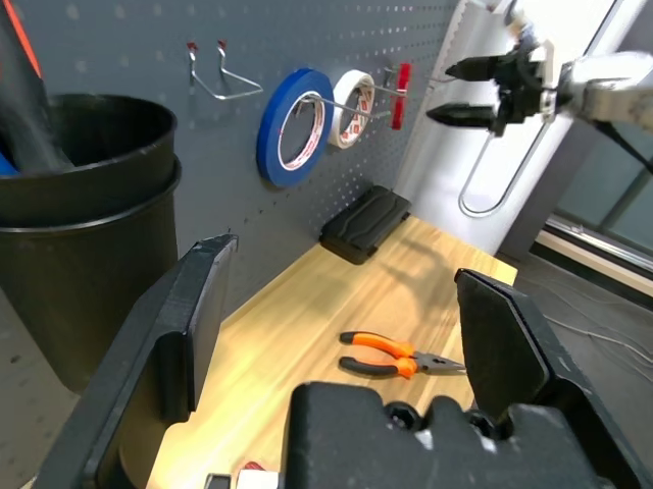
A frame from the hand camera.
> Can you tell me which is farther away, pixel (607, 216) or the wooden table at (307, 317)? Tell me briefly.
Pixel (607, 216).
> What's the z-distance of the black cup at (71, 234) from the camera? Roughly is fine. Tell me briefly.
About 12 centimetres from the camera.
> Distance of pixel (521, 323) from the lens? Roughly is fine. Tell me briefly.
Estimated at 9 centimetres.
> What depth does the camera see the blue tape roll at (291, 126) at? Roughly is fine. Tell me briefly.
39 centimetres, roughly.
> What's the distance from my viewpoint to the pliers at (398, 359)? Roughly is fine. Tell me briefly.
49 centimetres or so.
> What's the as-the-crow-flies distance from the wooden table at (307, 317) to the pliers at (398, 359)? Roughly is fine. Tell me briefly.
Roughly 12 centimetres.
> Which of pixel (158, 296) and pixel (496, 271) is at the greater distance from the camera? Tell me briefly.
Pixel (496, 271) is farther.
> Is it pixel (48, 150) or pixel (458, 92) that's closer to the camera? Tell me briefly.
It's pixel (48, 150).
